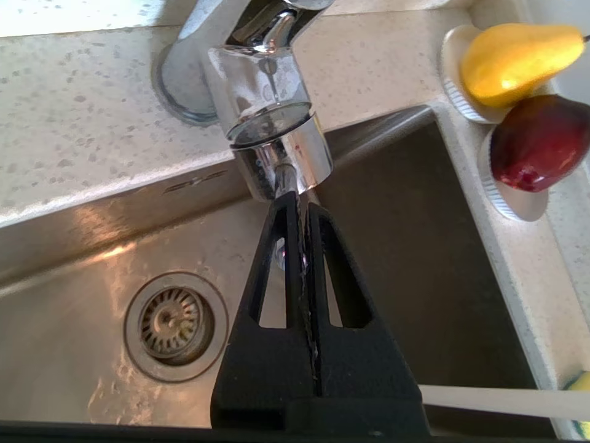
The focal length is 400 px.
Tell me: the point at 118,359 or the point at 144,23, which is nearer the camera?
The point at 144,23.
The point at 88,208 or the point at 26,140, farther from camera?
The point at 88,208.
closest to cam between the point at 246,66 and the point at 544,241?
The point at 246,66.
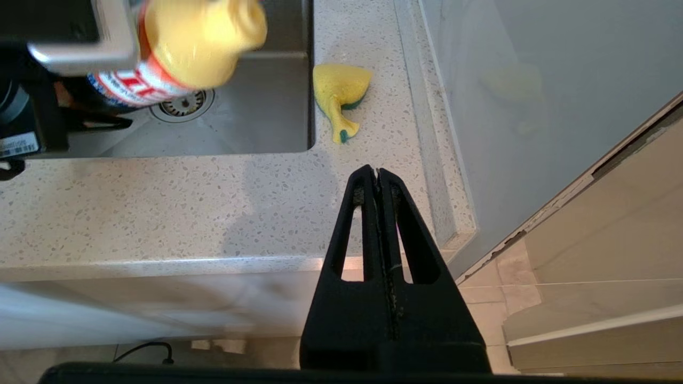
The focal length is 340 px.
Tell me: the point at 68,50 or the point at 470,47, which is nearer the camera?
The point at 68,50.
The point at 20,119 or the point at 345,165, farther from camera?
The point at 345,165.
